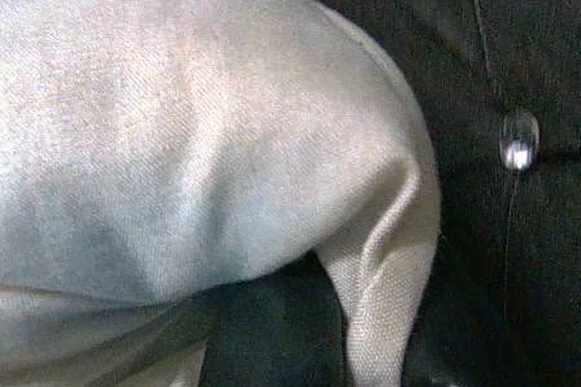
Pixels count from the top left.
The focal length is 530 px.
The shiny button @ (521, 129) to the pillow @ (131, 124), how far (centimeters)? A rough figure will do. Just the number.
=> 13
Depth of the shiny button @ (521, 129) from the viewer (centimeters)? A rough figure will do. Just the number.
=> 16
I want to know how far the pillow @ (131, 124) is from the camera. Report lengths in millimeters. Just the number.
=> 60
